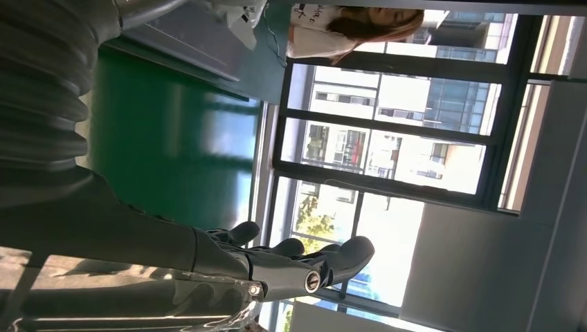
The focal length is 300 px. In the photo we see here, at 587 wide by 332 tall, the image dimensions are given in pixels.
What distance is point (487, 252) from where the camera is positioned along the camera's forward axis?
2.395 meters

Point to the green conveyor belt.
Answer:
[167,138]

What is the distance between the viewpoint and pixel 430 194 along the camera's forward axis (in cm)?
264.8

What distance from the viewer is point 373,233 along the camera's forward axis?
2955mm

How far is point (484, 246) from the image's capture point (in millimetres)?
2408

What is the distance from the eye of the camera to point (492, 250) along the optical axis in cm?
238.3

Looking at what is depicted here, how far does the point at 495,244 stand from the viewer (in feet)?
7.781

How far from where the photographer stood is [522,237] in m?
2.296

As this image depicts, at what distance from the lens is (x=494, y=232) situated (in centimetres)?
237.9
